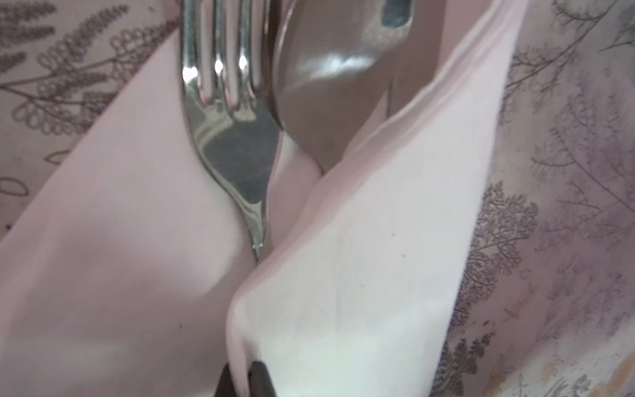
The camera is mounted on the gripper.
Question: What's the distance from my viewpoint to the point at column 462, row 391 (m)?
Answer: 0.200 m

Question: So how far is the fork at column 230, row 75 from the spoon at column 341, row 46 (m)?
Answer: 0.026 m

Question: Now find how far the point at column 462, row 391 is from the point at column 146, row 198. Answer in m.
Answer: 0.181 m

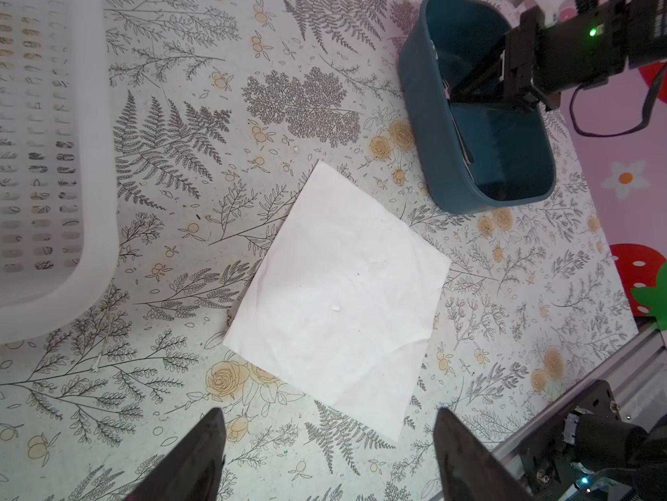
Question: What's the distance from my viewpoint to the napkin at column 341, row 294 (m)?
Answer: 0.281 m

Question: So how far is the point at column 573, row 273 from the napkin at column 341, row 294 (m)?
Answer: 0.400 m

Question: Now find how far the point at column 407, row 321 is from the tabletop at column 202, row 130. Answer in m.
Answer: 0.272 m

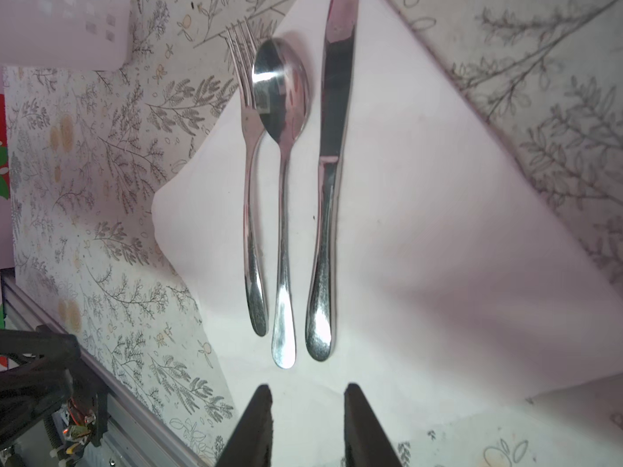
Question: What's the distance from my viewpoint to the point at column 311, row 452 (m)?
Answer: 0.170 m

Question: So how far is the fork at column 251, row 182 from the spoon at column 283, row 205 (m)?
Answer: 0.027 m

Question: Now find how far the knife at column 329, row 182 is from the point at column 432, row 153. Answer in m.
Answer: 0.048 m

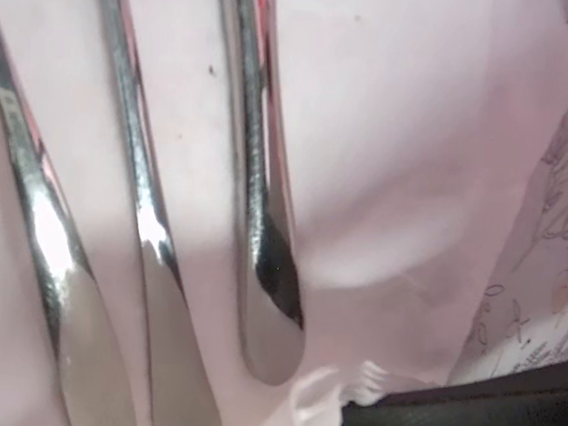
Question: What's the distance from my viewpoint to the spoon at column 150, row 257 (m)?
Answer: 0.110 m

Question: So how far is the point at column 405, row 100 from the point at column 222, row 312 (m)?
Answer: 0.064 m

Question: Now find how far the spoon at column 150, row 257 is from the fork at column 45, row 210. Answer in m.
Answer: 0.024 m

